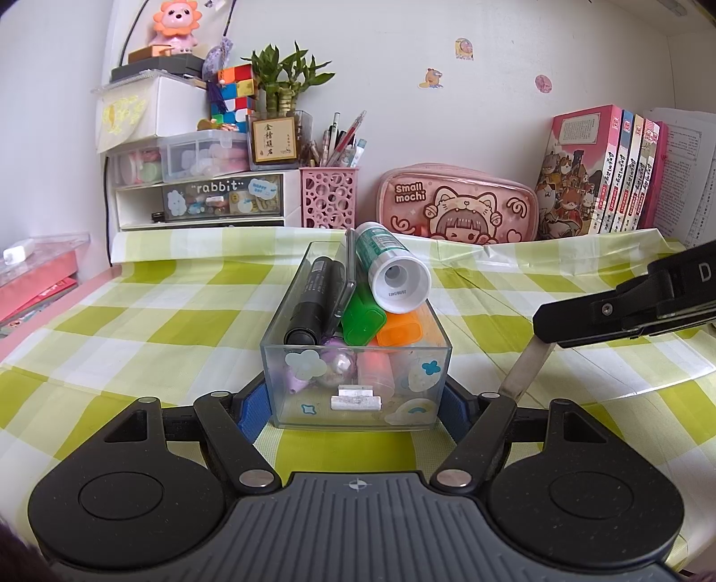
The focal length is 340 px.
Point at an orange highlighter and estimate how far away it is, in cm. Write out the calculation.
Position in the image: (398, 329)
Edge pixels: (380, 330), (422, 328)
Size in the image = sqrt((422 - 380)**2 + (330 - 328)**2) = 42 px
Real size ~ 2.2 cm
Distance = focal length * real size / size in the image = 340 * 2.2 / 42 = 17.8 cm
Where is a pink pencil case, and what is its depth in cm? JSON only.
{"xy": [456, 201], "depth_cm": 39.6}
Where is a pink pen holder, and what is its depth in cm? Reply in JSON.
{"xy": [329, 197], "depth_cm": 42.3}
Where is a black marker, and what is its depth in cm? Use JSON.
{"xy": [313, 305], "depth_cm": 17.1}
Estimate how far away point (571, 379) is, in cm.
16.9
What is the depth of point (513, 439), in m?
0.09
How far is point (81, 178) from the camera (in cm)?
41.9
